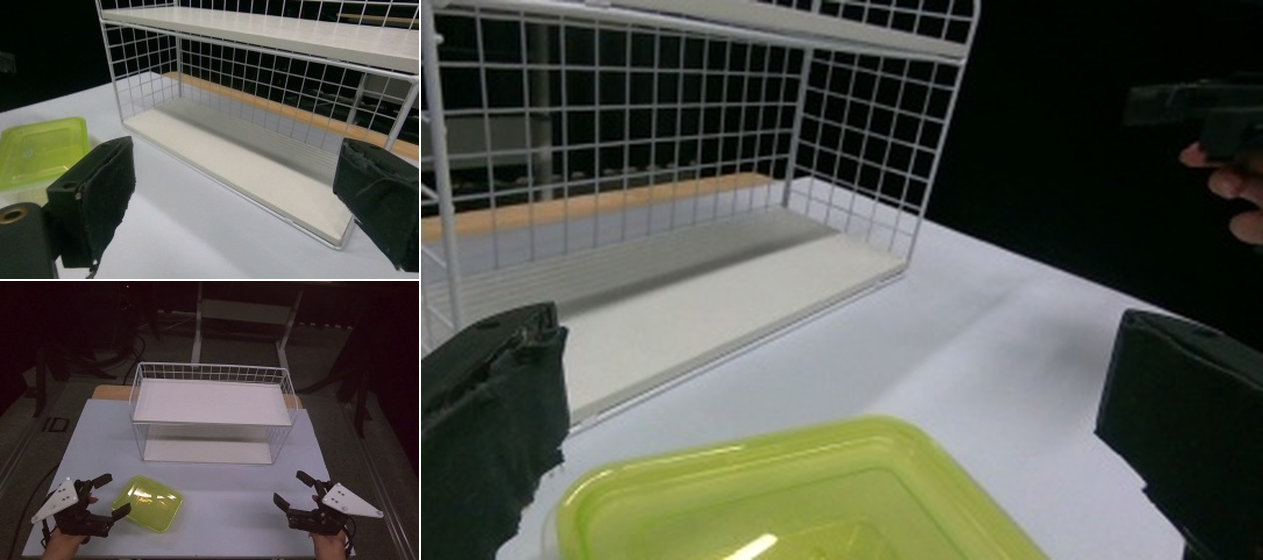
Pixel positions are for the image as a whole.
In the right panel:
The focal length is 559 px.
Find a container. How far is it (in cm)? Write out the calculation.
Position in the image: (812, 532)
Opposite edges: (555, 516), (1007, 516)
Apparent size = 1007 - 555 = 452 px
Actual size ~ 18.8 cm
Distance from the camera = focal length * actual size / apparent size = 559 * 18.8 / 452 = 23.3 cm
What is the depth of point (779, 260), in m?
0.469
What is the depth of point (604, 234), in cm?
45.7
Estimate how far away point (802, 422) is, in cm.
31.2
